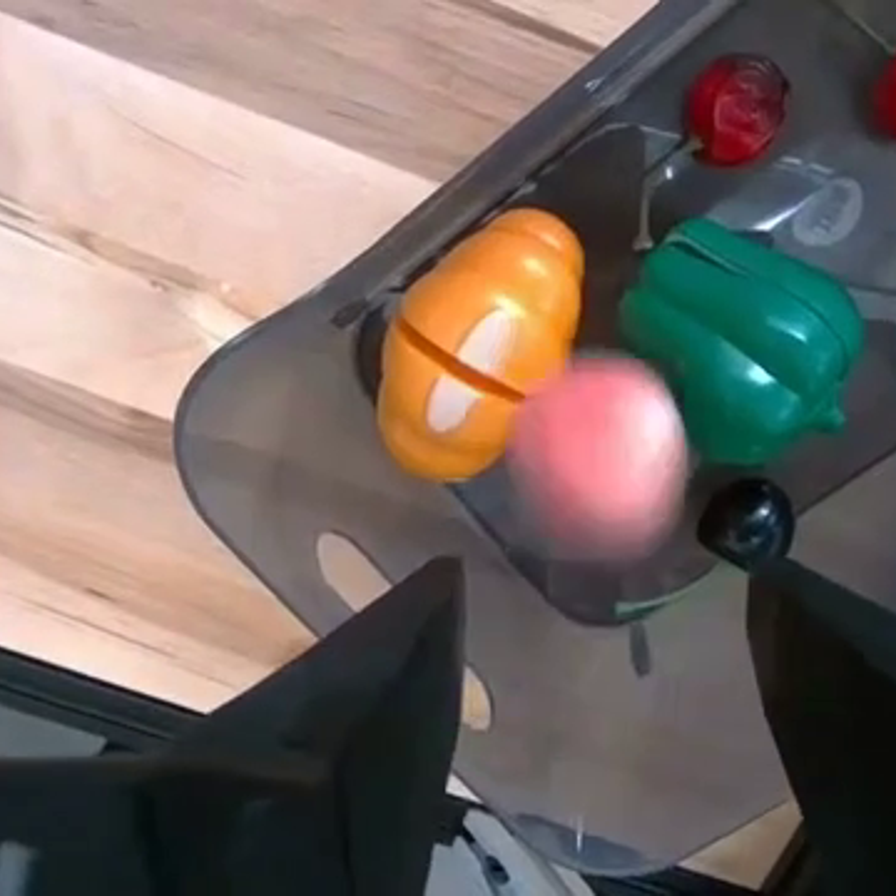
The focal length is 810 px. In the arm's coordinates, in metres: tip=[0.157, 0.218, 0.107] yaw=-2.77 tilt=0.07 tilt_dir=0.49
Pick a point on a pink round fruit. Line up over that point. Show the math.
Pink round fruit: at (601, 434)
Spot straight below the gripper: (613, 419)
Offset right in the image ≈ -0.003 m
Offset up in the image ≈ -0.003 m
Image right, in the arm's axes = (cos(yaw), sin(yaw)) = (cos(-2.77), sin(-2.77)) = (-0.932, -0.363)
Image up, in the arm's axes = (-sin(yaw), cos(yaw)) = (0.363, -0.932)
Move = offset right × image right + offset up × image up = -0.003 × (-0.932, -0.363) + (-0.003) × (0.363, -0.932) = (0.002, 0.004) m
Goal = tip + move = (0.157, 0.218) + (0.002, 0.004) = (0.159, 0.222) m
Length of the move = √(0.002² + 0.004²) = 0.004 m
Lined up before the move (within 0.02 m)? 0.004 < 0.02, so yes
